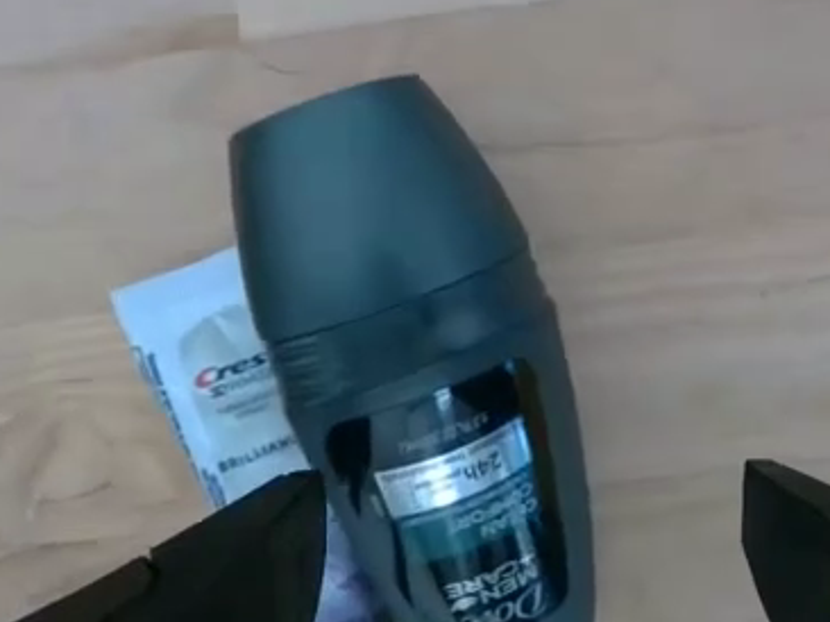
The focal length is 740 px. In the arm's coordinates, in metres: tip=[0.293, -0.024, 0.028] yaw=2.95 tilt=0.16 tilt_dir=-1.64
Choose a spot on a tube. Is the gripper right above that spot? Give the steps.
Tube: pixel (241, 432)
Spot straight below the gripper: (526, 468)
Offset right in the picture ≈ -0.053 m
Offset up in the picture ≈ 0.000 m
Picture right, in the arm's axes = (cos(yaw), sin(yaw)) = (cos(2.95), sin(2.95)) = (-0.982, 0.190)
Picture up, in the arm's axes = (-sin(yaw), cos(yaw)) = (-0.190, -0.982)
Move = offset right · picture right + offset up · picture up = -0.053 · (-0.982, 0.190) + 0.000 · (-0.190, -0.982) = (0.052, -0.010) m
New position = tip + move = (0.293, -0.024) + (0.052, -0.010) = (0.345, -0.034) m
Distance to move = √(0.052² + (-0.010)²) = 0.053 m
Lined up (within 0.02 m)? 0.053 ≥ 0.02, so no
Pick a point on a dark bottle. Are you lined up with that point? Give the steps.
Dark bottle: pixel (409, 373)
Spot straight below the gripper: (526, 468)
Offset right in the picture ≈ -0.018 m
Offset up in the picture ≈ 0.017 m
Picture right, in the arm's axes = (cos(yaw), sin(yaw)) = (cos(2.95), sin(2.95)) = (-0.982, 0.190)
Picture up, in the arm's axes = (-sin(yaw), cos(yaw)) = (-0.190, -0.982)
Move = offset right · picture right + offset up · picture up = -0.018 · (-0.982, 0.190) + 0.017 · (-0.190, -0.982) = (0.014, -0.020) m
New position = tip + move = (0.293, -0.024) + (0.014, -0.020) = (0.307, -0.044) m
Distance to move = √(0.014² + (-0.020)²) = 0.024 m
Lined up (within 0.02 m)? 0.024 ≥ 0.02, so no
